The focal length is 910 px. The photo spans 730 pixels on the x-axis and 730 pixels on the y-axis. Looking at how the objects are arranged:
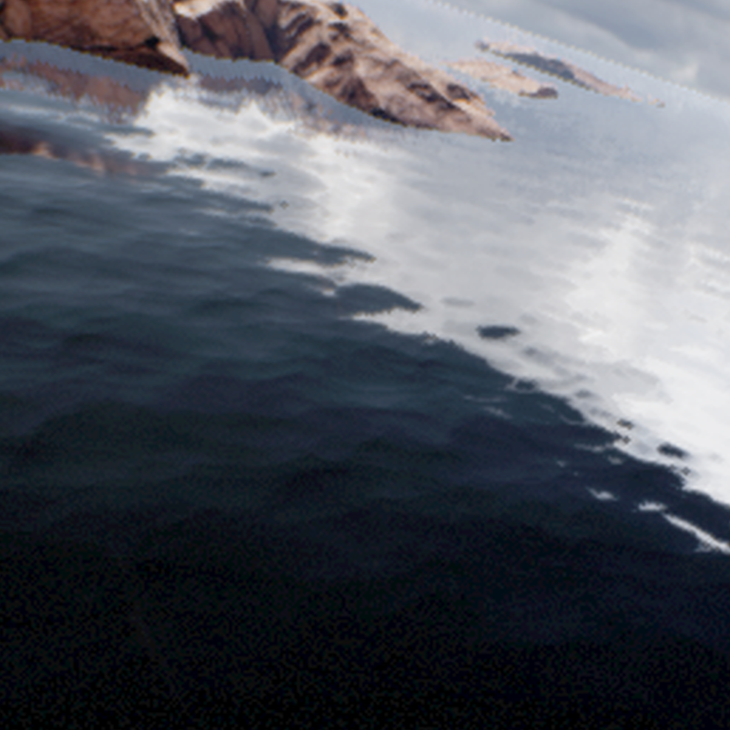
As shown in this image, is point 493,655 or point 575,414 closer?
point 493,655

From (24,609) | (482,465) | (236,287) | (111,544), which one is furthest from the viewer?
(236,287)

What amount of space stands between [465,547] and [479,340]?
27.1 m

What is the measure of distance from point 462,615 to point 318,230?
4947 cm

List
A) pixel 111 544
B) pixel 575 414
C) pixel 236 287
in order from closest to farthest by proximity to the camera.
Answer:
pixel 111 544 < pixel 575 414 < pixel 236 287

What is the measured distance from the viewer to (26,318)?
173 ft

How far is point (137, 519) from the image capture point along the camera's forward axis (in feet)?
124

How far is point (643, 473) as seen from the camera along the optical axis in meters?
51.3

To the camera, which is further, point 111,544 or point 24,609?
point 111,544

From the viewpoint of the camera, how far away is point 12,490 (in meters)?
38.2

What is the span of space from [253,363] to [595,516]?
2114cm

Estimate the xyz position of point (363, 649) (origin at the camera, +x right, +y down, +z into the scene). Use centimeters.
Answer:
(-6, 1055, 3297)

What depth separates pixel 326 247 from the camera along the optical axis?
76433mm

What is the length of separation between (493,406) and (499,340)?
38.3 ft

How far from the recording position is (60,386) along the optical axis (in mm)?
46746

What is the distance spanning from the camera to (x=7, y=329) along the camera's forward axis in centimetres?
5101

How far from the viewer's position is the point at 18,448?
41.1 metres

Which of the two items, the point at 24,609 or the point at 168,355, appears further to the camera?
the point at 168,355

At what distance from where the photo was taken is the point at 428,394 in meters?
55.0

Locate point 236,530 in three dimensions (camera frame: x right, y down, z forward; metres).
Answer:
(-5.15, 6.98, 38.48)

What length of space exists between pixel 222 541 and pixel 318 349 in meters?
21.6

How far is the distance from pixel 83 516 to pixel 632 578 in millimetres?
23872

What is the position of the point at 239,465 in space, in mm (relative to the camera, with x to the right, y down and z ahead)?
(-5560, 4812, 43285)
